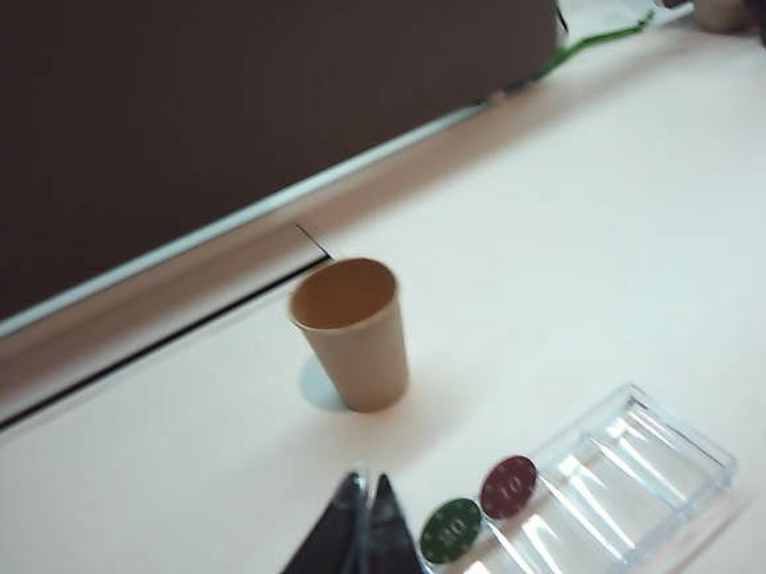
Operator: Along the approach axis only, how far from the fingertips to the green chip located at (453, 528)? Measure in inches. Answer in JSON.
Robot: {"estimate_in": 5.8}
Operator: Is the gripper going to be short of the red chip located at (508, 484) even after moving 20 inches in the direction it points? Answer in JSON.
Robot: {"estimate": false}
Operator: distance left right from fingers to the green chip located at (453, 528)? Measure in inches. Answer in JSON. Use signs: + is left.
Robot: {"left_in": -0.9}
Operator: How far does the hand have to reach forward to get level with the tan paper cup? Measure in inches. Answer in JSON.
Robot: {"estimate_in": 11.4}
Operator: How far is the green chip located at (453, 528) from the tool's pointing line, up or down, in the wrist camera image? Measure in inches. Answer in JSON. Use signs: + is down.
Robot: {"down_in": 7.9}
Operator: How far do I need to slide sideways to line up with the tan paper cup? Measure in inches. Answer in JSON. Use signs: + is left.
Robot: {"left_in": 2.0}
